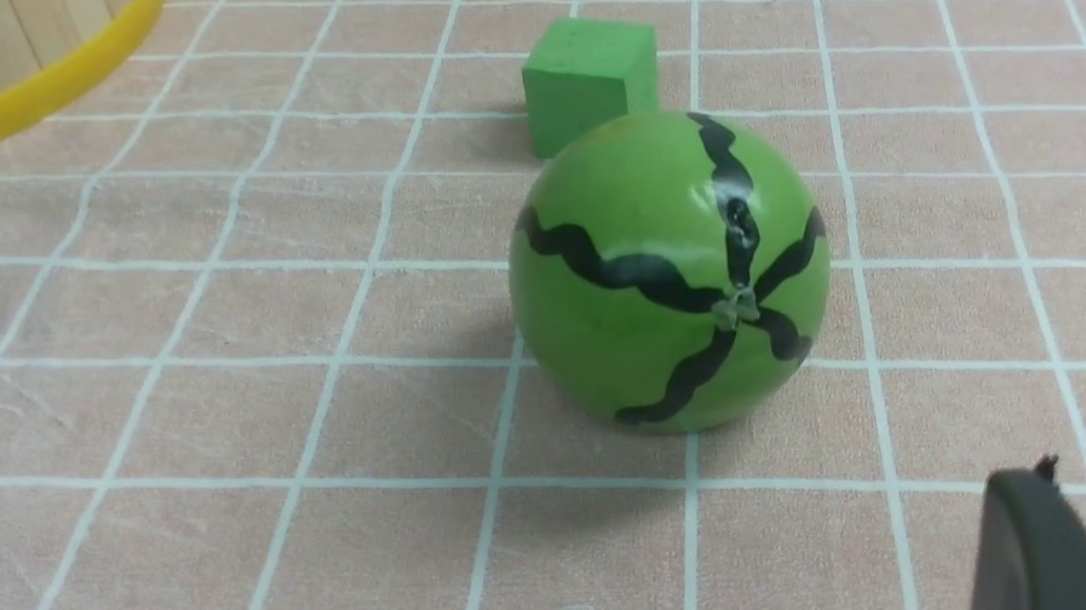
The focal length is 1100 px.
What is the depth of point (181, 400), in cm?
29.1
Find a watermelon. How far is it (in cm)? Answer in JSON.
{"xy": [671, 248], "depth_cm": 22.7}
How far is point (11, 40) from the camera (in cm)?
37.6
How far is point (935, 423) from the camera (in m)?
0.28
